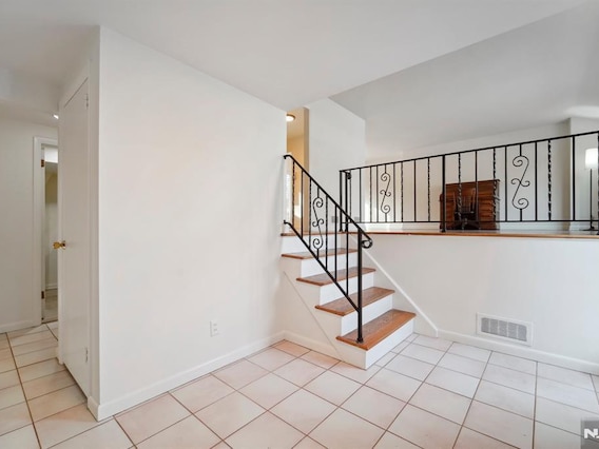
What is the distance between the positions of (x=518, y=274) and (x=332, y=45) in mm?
2449

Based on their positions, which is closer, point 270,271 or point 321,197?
point 270,271

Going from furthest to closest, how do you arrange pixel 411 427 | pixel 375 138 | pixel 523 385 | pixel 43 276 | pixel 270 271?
1. pixel 375 138
2. pixel 43 276
3. pixel 270 271
4. pixel 523 385
5. pixel 411 427

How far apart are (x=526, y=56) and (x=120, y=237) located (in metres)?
4.28

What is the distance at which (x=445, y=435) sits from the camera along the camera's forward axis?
1.48 metres

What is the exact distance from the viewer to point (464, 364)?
226 centimetres

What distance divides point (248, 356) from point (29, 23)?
110 inches

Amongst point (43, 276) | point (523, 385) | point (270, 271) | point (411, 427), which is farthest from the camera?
point (43, 276)

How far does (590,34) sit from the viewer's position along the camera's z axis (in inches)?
102

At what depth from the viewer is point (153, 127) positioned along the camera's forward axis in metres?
1.97

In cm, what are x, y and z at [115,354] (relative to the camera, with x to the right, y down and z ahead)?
(-117, 83, 181)

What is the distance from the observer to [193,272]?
2189 millimetres

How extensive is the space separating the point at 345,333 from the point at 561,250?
192 centimetres

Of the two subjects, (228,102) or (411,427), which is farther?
(228,102)

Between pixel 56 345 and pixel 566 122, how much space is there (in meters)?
8.36

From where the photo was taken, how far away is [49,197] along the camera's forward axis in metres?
4.94

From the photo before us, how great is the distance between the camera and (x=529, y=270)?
231cm

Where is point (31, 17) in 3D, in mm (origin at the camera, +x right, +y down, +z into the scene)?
(-1561, -1208, 1668)

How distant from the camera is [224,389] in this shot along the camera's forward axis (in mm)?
2017

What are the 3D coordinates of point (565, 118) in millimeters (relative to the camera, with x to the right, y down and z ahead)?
(4855, -1929, 4817)

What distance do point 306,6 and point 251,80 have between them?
2.95 ft

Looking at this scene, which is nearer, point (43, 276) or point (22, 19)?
point (22, 19)

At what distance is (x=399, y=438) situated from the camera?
1.48m
